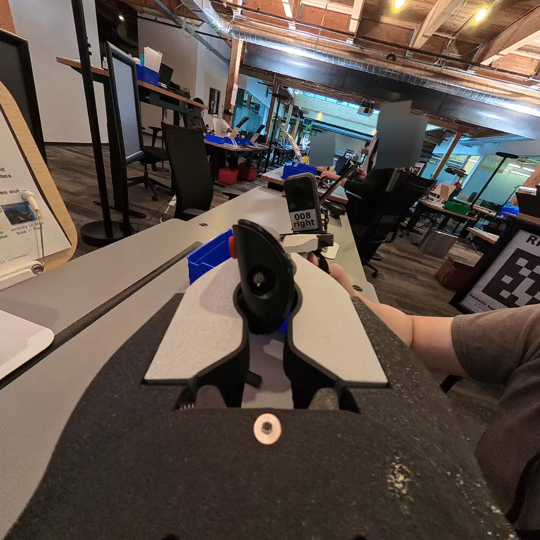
Query: How far into the scene is the spot at pixel (527, 153), counting from the camera in m? Digits only.
Result: 4.94
Query: What's the depth to the remote @ (263, 280) in m? Digits only.
Result: 0.08
Query: What's the camera's distance to the spot at pixel (231, 379) in m? Digits only.
Result: 0.07
Query: how far the spot at pixel (436, 196) from the remote @ (263, 280)
Give it in m. Digits only.
Result: 5.61
Query: Next, the distance between the spot at pixel (479, 121) and the spot at pixel (84, 123). Give it in m. Digits only.
Result: 7.97
Query: distance the spot at pixel (231, 379) and the spot at pixel (111, 156)
Give it in m. Digits only.
Result: 2.76
Query: how far past the spot at pixel (505, 490) is the spot at pixel (479, 121), depth-wise
Give it in m. Digits only.
Result: 4.48
Query: depth check: the spot at pixel (84, 123) beyond the spot at pixel (111, 156)?
Result: yes
